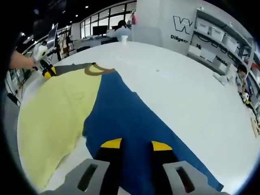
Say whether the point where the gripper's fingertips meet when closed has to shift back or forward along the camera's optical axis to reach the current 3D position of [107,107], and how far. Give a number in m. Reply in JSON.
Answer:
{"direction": "forward", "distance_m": 0.031}

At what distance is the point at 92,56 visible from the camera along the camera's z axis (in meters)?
0.405

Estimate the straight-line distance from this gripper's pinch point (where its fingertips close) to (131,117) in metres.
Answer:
0.039

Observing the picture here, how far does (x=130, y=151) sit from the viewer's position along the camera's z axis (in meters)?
0.109

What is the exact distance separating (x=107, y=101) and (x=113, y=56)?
12.61 inches

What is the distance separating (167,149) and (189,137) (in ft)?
0.266

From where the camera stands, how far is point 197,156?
0.318ft

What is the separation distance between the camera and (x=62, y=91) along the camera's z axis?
7.27 inches

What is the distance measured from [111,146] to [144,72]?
243mm

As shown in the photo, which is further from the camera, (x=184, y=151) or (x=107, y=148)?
(x=184, y=151)

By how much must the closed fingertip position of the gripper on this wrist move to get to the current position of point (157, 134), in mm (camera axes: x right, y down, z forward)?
(24, -2, 1)

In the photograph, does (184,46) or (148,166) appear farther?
(184,46)

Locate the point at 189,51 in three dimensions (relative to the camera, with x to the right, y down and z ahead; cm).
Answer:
(108.9, -101.5, 125.5)

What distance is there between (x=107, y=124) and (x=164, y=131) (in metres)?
0.096

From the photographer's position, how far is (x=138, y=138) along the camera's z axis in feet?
0.399

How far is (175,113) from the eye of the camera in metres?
0.163

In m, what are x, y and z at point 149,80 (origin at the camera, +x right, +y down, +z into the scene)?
(0.041, -0.060, 0.237)

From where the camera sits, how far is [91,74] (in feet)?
0.802

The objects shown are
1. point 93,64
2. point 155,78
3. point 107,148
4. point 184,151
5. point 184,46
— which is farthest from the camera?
point 184,46

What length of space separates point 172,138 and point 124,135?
0.253 ft

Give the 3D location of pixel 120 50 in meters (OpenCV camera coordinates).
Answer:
(-0.090, -0.329, 0.476)

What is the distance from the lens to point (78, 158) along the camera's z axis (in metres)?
0.088

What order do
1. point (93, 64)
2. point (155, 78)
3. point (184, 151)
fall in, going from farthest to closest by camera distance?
point (93, 64)
point (155, 78)
point (184, 151)

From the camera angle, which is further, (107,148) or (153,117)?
(153,117)

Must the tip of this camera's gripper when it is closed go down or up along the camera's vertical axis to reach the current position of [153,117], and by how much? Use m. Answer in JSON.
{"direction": "up", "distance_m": 0.026}

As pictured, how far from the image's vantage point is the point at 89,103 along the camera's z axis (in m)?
0.163
